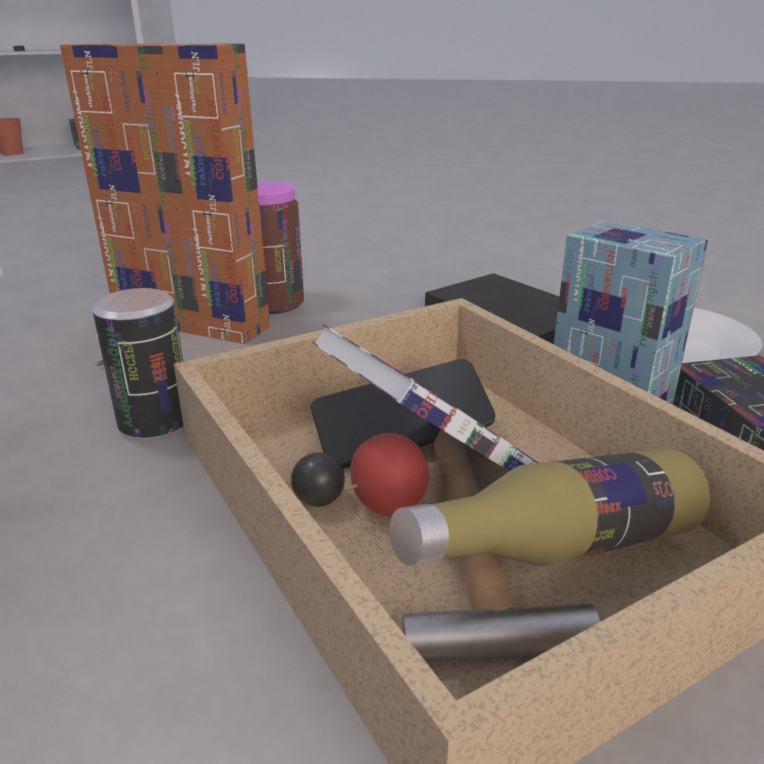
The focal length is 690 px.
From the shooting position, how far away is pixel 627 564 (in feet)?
1.519

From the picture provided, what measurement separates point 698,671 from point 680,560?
9.9 centimetres

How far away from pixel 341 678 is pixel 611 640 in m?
0.148

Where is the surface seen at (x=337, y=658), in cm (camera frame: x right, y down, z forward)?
(-2.4, 15.1, 37.5)

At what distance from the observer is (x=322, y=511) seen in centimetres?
51.6

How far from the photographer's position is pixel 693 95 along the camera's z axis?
135.70 inches

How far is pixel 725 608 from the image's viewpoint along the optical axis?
363 mm

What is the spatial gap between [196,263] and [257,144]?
1497 mm

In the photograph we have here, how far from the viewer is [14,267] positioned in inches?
41.72

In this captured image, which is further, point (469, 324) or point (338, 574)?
point (469, 324)

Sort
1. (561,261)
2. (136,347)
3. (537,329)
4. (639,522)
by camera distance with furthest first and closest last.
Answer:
1. (561,261)
2. (537,329)
3. (136,347)
4. (639,522)

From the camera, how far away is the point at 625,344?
0.593 m

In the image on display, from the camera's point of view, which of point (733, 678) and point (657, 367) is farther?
point (657, 367)

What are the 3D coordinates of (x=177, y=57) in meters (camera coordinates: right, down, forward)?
(-0.200, -0.318, 0.673)

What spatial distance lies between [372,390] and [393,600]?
0.210 meters

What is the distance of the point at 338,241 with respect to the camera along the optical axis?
117.0 cm

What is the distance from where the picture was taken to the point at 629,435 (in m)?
0.537
